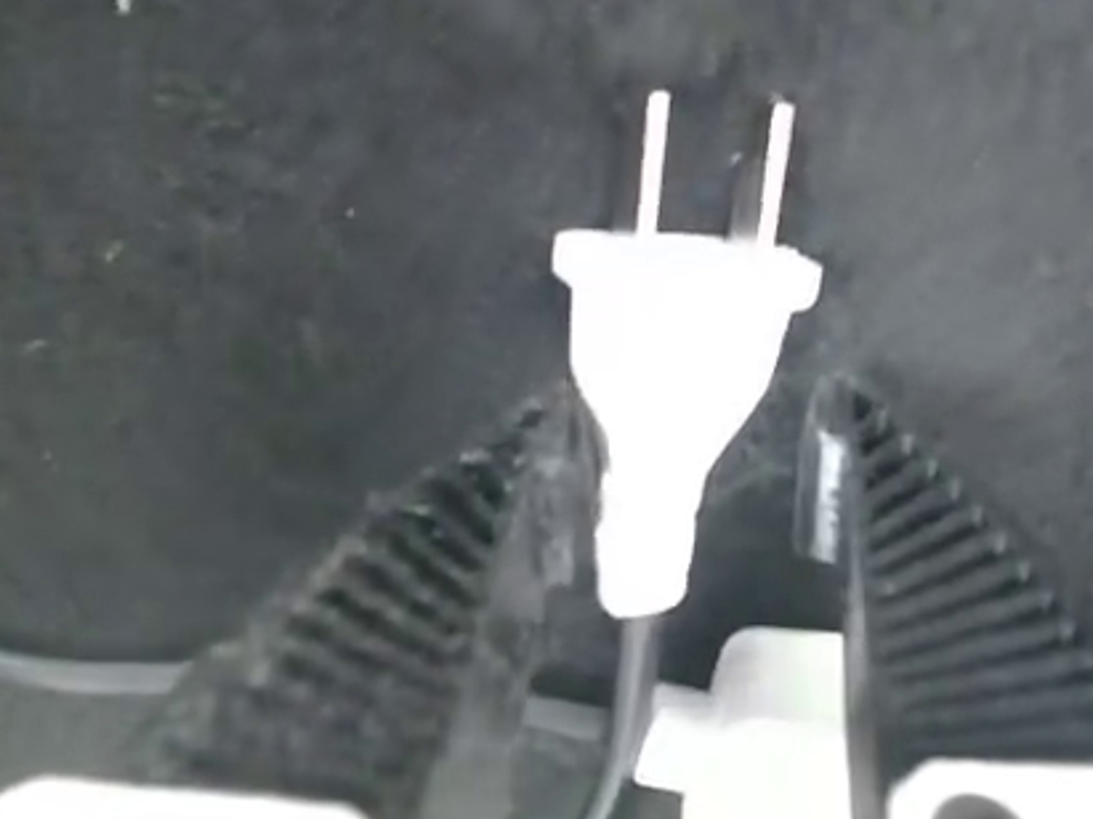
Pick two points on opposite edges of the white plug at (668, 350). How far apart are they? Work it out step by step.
Real span ≈ 2.1 cm
Edge pixels: (572, 364), (783, 335)
Apparent span = sqrt((783 - 572)^2 + (364 - 335)^2) = 213 px
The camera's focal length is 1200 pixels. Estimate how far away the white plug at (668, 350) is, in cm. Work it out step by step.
Depth = focal length * real span / apparent span = 1200 * 2.1 / 213 = 11.8 cm
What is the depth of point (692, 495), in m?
0.121
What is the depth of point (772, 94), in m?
0.116
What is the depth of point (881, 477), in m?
0.112
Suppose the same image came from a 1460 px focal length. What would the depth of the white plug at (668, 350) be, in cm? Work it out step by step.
Depth = focal length * real span / apparent span = 1460 * 2.1 / 213 = 14.4 cm
